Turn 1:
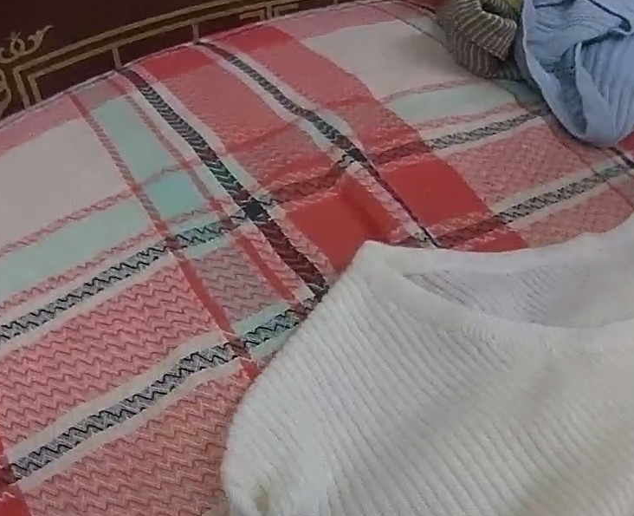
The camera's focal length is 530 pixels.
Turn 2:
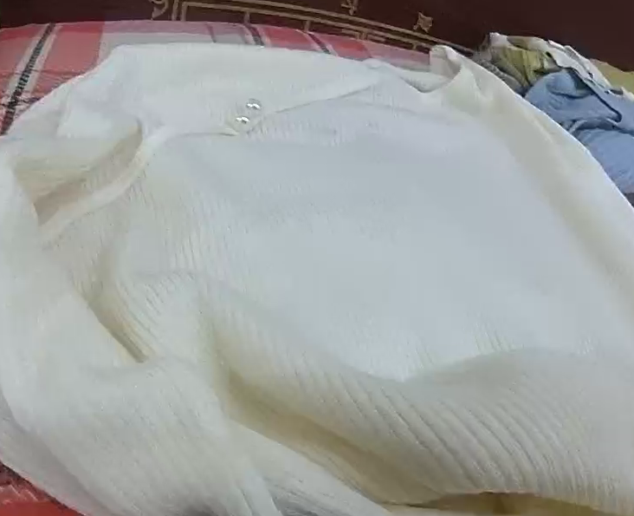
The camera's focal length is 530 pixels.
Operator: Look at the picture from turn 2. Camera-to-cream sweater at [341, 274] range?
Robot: About 18.3 cm.
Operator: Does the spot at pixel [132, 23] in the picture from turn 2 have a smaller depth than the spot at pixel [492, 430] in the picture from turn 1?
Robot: No.
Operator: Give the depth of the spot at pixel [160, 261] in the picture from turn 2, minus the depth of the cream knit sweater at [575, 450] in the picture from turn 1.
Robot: 3.8 cm.
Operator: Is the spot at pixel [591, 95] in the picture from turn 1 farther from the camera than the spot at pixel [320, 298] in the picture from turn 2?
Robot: Yes.
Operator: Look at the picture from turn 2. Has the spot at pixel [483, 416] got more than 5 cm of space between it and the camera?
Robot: Yes.
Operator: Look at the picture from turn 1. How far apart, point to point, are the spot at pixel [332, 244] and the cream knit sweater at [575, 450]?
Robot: About 10.0 cm.
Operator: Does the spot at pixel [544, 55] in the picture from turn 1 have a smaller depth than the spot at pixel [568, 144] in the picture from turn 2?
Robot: Yes.
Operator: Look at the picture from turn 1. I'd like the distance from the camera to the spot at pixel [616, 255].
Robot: About 18.2 cm.
